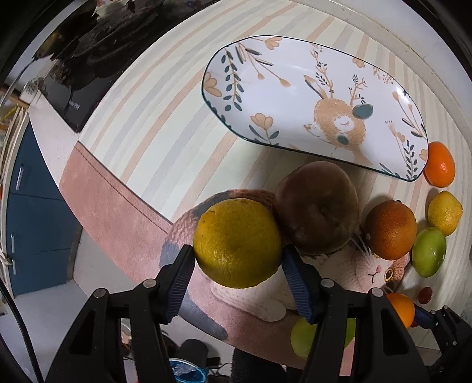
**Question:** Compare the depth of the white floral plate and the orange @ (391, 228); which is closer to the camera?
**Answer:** orange

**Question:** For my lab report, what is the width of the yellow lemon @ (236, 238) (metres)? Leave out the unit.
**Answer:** 0.053

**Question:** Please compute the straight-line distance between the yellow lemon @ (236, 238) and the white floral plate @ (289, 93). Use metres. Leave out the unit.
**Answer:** 0.154

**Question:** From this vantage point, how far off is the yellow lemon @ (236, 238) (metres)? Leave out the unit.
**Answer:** 0.098

